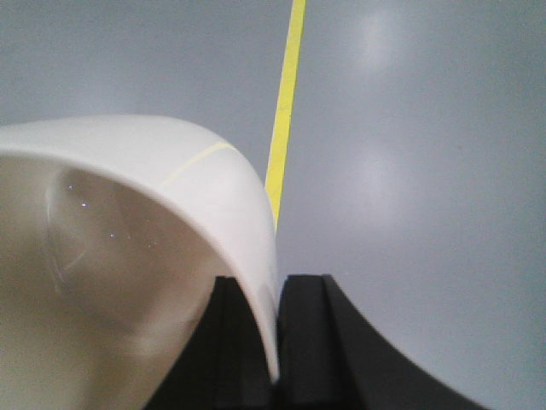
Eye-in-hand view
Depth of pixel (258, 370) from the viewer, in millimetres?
85
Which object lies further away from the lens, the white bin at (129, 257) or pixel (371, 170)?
pixel (371, 170)
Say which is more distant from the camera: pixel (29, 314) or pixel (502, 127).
pixel (502, 127)
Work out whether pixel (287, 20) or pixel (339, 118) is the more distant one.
pixel (287, 20)
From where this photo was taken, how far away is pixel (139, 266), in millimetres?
194
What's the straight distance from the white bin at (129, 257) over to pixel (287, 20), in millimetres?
1852
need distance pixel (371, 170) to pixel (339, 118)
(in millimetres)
253
